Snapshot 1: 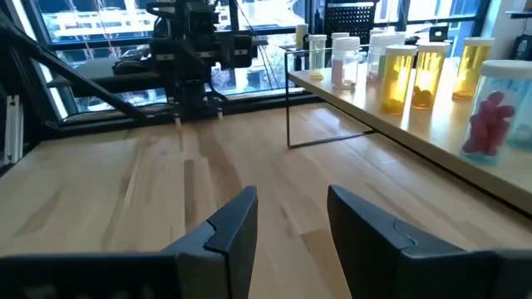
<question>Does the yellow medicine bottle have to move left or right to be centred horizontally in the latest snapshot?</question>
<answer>left</answer>
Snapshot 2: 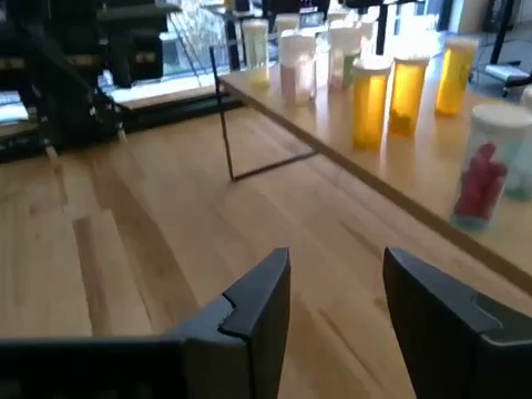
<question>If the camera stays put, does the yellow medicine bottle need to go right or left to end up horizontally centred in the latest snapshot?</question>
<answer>left</answer>
